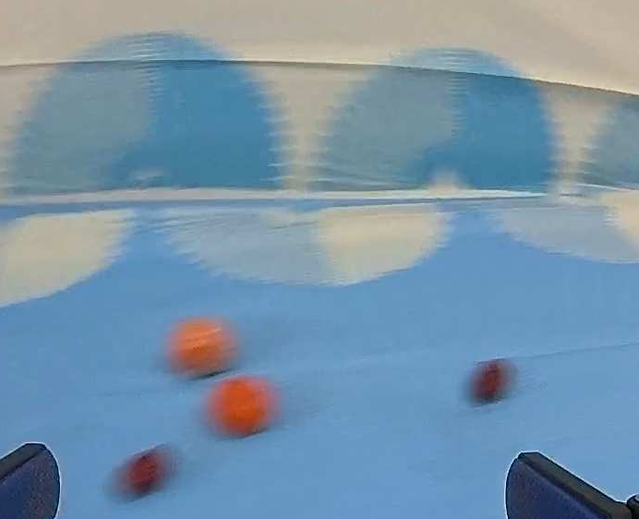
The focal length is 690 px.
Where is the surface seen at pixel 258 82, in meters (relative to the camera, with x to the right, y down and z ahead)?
(-0.057, -0.169, 0.644)

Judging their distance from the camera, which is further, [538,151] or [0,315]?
[538,151]

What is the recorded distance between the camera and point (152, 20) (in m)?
0.608

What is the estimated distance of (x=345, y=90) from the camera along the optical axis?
662mm

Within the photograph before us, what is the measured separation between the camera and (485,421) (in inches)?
16.56

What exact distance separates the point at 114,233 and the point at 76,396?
8.89 inches

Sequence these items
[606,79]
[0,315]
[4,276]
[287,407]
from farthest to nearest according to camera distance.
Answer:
[606,79] > [4,276] > [0,315] > [287,407]

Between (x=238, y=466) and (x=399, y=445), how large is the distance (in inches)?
3.80

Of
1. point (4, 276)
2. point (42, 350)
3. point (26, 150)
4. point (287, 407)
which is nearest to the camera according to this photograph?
point (287, 407)

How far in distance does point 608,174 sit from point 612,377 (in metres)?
0.354

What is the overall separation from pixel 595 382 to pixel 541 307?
0.096 metres

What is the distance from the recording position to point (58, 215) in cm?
63.4

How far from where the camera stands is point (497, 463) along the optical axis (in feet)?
1.277

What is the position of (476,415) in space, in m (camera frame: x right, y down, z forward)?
(0.101, 0.099, 0.427)

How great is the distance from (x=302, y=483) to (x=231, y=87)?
401mm

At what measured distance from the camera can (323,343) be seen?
1.612 feet

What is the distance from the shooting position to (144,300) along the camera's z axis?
536mm

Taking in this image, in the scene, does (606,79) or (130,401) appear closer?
(130,401)

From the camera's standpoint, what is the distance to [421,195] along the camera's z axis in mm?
703

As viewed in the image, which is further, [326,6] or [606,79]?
[606,79]

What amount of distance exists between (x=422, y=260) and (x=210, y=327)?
0.720 feet

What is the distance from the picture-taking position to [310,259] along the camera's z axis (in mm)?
593

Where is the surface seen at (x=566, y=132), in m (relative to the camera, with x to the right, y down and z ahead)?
(0.270, -0.140, 0.714)
